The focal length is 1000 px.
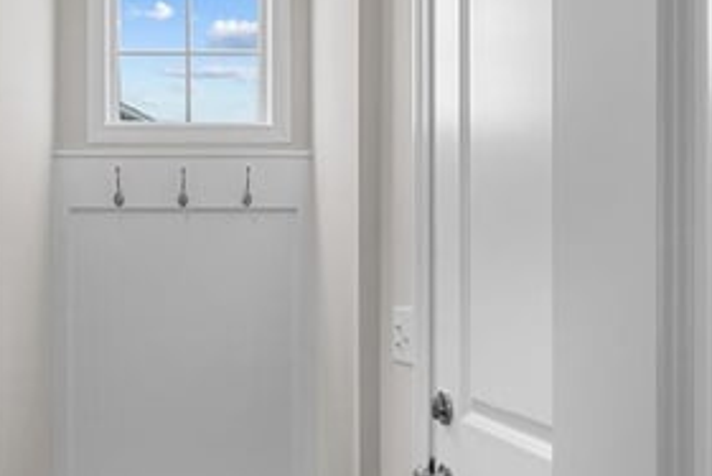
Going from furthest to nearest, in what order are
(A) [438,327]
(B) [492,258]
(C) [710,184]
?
1. (A) [438,327]
2. (B) [492,258]
3. (C) [710,184]

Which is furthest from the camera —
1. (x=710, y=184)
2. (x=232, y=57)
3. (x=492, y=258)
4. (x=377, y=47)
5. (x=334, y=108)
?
(x=232, y=57)

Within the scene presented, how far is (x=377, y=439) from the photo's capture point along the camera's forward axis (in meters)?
2.42

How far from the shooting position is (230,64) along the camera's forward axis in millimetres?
3502

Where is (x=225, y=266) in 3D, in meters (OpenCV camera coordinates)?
(-0.44, 0.09, 3.35)

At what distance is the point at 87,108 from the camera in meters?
3.31

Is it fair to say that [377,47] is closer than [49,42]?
Yes

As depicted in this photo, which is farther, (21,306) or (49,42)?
(49,42)

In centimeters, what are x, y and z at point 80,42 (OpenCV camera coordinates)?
(-93, -67, 332)

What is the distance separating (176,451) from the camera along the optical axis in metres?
3.30

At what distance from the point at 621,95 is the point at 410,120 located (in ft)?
4.80

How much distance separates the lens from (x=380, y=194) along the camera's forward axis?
8.01 feet

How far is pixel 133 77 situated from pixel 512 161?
86.7 inches

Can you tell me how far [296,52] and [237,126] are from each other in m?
0.31

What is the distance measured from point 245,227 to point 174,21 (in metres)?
0.77

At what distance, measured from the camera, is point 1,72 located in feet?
7.42

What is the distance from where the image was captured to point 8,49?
7.78 feet

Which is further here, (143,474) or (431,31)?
(143,474)

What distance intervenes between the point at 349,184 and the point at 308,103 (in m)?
0.91

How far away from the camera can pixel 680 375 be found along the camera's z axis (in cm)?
60

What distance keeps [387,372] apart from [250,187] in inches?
46.5

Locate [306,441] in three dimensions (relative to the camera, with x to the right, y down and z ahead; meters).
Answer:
(-0.17, 0.68, 3.35)

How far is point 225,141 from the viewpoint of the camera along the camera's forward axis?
3.39m
